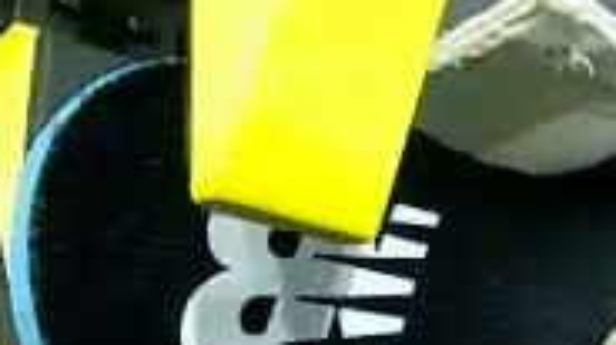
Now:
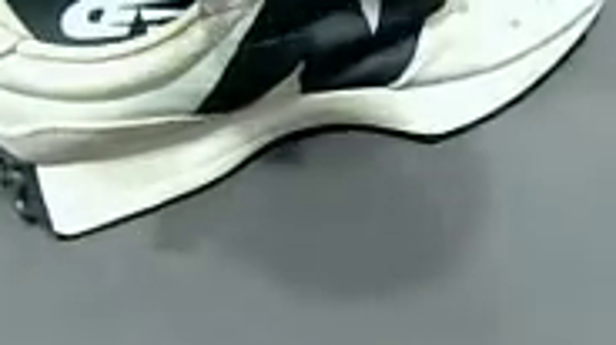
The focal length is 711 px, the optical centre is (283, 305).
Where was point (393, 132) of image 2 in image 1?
out of view
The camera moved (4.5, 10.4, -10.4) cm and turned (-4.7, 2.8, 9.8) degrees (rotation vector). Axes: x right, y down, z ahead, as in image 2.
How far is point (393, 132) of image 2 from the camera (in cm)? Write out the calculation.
In image 1: out of view, so can't triangulate
Depth ≈ 28.3 cm
